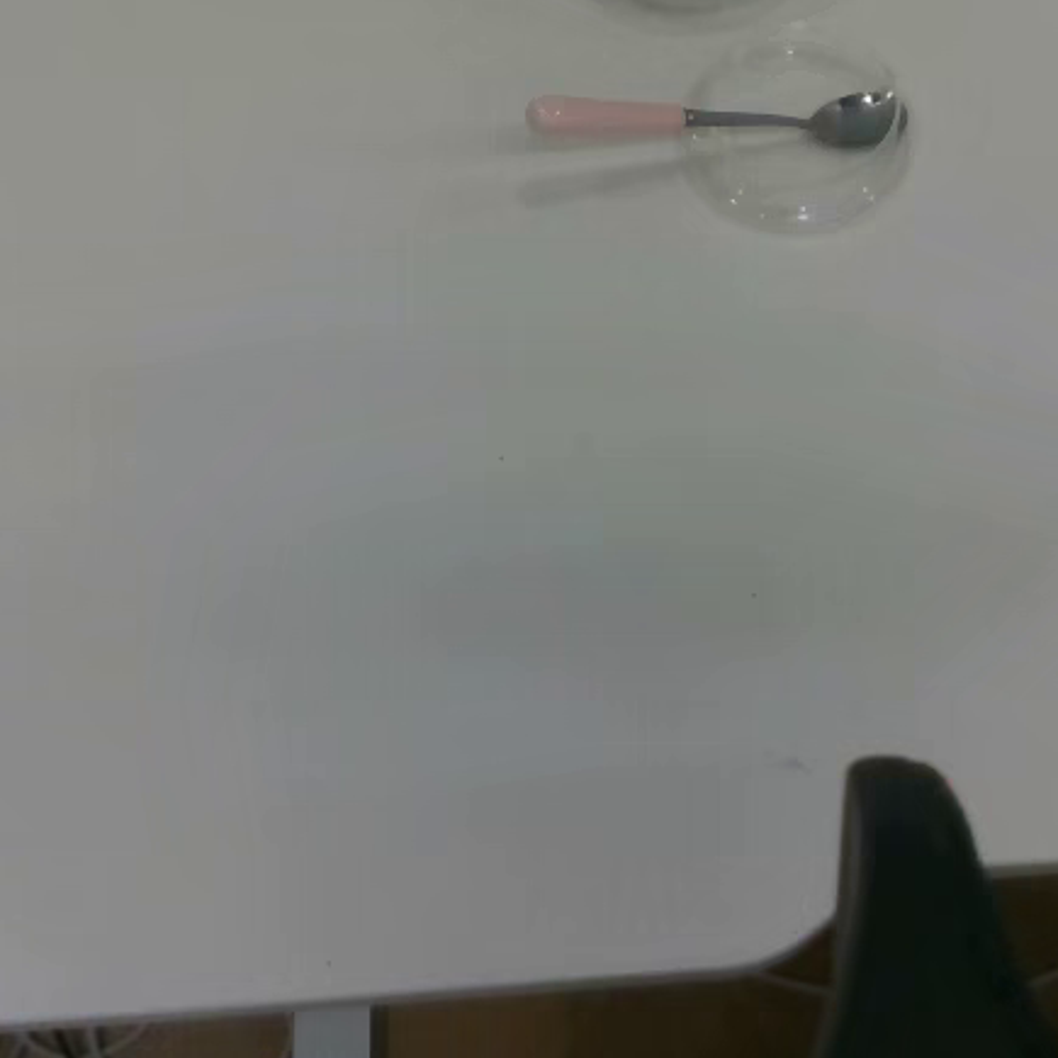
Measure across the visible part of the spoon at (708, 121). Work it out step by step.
Physical size: about 14.3 cm
Edges: (529, 124), (906, 118)
Size in the image = sqrt((906 - 529)^2 + (124 - 118)^2) = 377 px
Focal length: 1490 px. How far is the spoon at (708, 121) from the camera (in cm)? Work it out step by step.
Depth = focal length * physical size / size in the image = 1490 * 14.3 / 377 = 56.5 cm
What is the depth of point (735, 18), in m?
0.596
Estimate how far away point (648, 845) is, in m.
0.462
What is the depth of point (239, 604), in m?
0.498
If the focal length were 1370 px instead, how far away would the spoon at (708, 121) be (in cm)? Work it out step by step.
Depth = focal length * physical size / size in the image = 1370 * 14.3 / 377 = 52.0 cm
